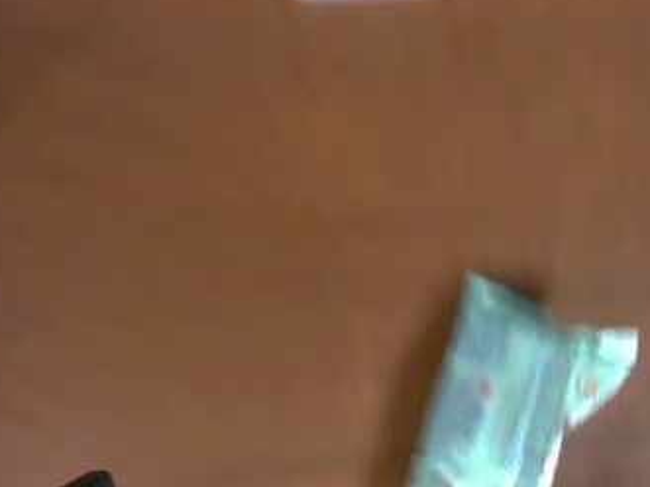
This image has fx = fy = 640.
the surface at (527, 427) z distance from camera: 10.4 inches
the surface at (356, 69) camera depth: 12.7 inches
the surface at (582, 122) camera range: 12.3 inches
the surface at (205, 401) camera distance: 12.1 inches
